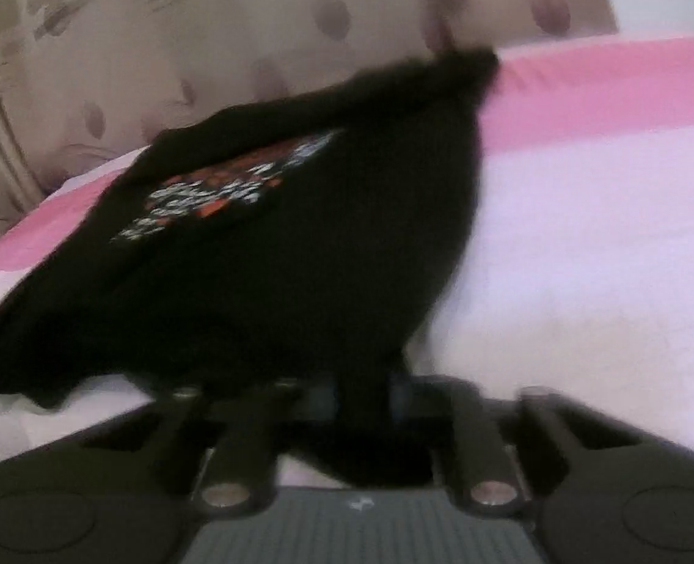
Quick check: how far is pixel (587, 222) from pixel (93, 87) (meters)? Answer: 0.853 m
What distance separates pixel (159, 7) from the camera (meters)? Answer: 0.595 m
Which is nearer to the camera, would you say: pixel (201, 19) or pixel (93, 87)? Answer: pixel (201, 19)
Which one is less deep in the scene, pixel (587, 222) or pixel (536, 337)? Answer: pixel (536, 337)
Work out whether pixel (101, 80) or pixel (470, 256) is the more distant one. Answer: pixel (101, 80)
